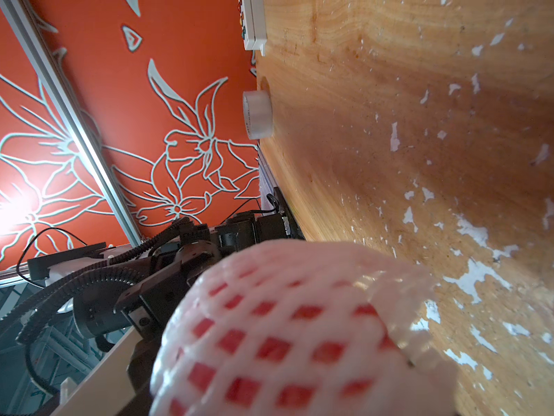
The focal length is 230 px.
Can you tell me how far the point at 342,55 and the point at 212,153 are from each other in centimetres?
54.4

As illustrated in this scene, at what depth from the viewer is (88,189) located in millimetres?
646

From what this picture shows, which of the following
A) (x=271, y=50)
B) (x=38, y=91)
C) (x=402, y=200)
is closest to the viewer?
(x=402, y=200)

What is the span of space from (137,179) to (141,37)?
32.9 centimetres

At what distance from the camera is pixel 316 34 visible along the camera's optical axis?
0.245m

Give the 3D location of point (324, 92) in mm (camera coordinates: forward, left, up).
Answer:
(252, -53, 119)

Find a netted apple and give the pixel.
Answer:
[272, 347]

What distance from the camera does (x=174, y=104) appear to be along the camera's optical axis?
0.593 metres

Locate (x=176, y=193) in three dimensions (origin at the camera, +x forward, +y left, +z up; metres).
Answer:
(0.730, 0.306, 0.041)

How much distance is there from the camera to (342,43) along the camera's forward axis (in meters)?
0.204

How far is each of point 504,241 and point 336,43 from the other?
19.9 cm

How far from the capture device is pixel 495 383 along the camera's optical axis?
0.124 meters

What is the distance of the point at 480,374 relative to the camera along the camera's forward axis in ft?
0.433

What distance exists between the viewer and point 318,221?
0.335 meters

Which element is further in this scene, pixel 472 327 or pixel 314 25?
pixel 314 25

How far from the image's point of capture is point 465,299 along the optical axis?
0.133 metres

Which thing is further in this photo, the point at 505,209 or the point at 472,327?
the point at 472,327

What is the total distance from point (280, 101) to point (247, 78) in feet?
0.819
